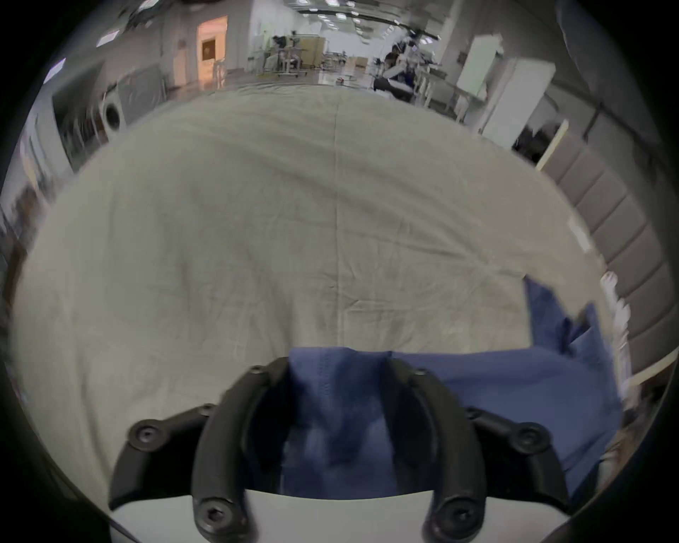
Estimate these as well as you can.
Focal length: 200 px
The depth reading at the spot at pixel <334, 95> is 14.9 inches.
